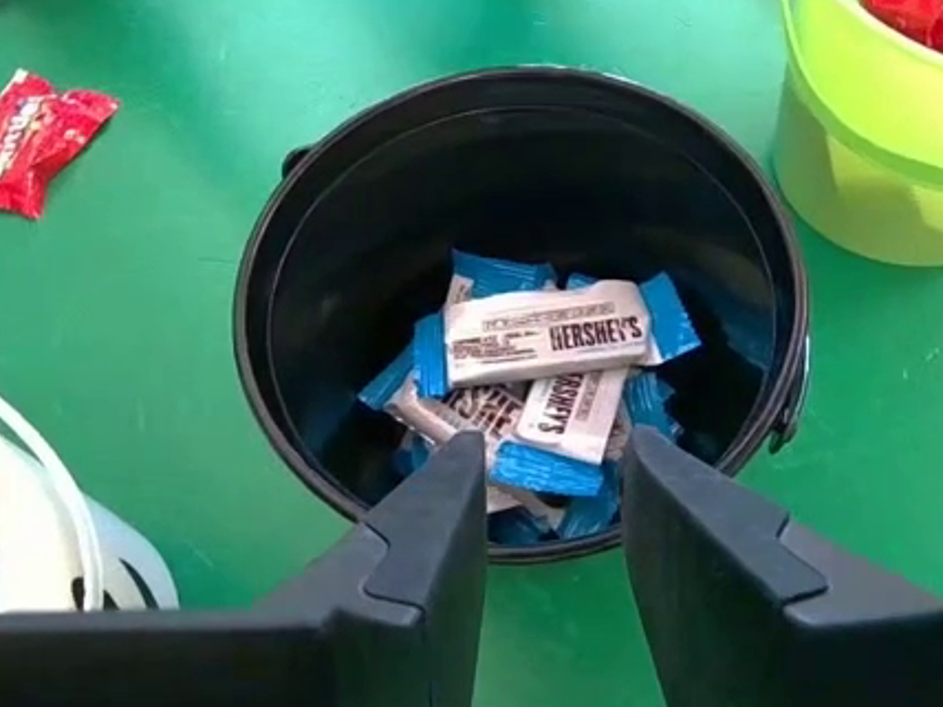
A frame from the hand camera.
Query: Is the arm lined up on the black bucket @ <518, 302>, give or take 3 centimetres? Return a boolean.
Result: True
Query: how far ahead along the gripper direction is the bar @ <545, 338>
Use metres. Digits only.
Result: 0.13
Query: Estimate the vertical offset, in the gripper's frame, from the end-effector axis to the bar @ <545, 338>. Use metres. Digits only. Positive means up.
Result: -0.03
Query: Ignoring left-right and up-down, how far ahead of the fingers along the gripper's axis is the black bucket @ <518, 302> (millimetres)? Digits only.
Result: 137
